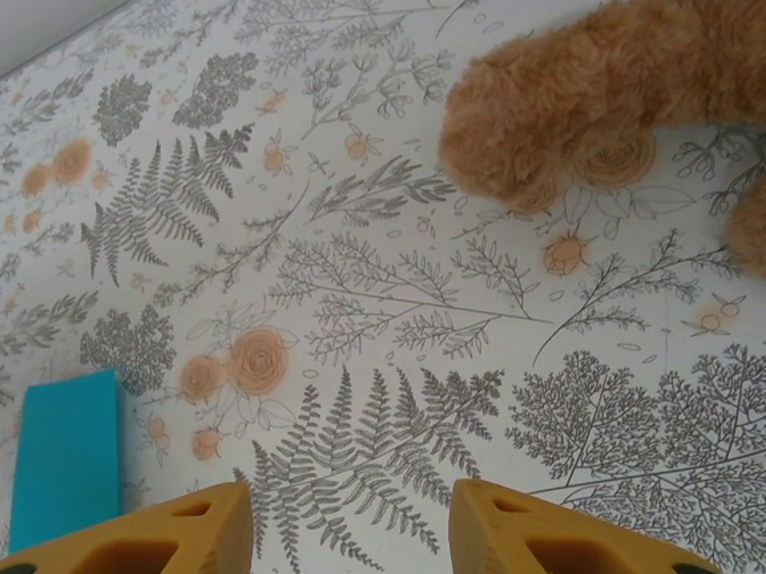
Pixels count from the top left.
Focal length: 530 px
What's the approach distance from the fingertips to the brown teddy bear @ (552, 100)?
0.147 meters

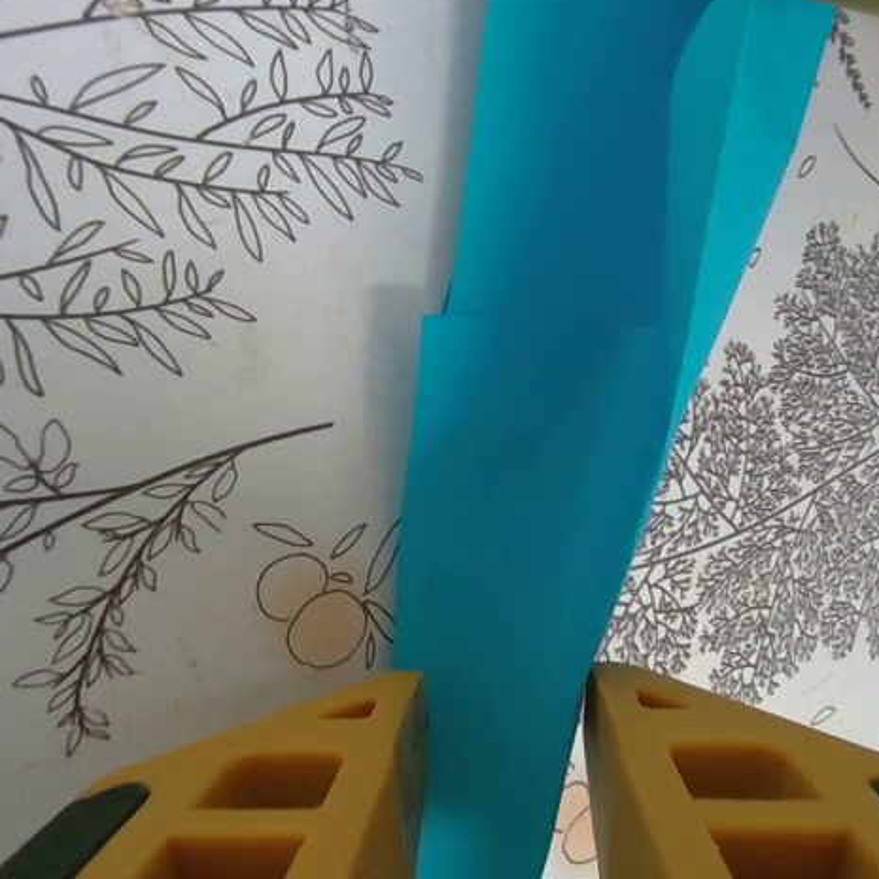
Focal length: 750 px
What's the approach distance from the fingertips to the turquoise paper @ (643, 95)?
0.030 meters

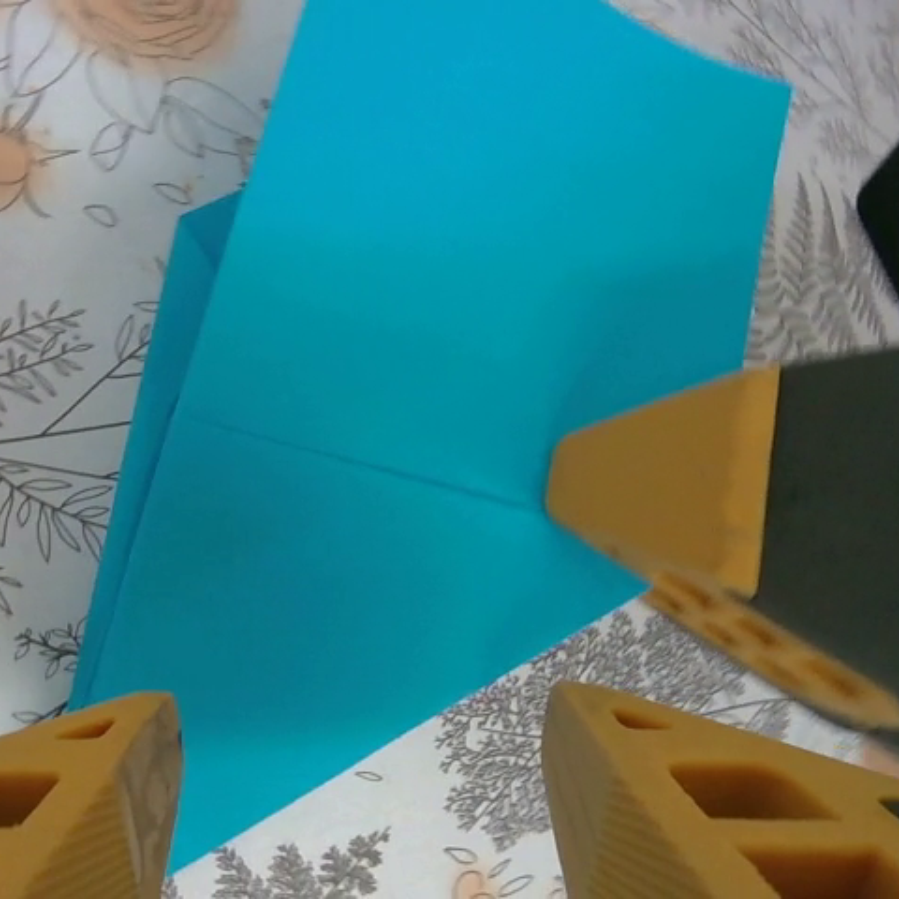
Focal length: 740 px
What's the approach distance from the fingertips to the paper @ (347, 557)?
0.037 meters

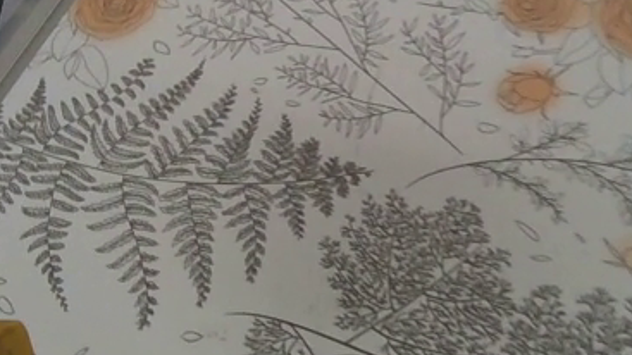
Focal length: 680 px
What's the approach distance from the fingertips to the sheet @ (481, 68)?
0.166 meters

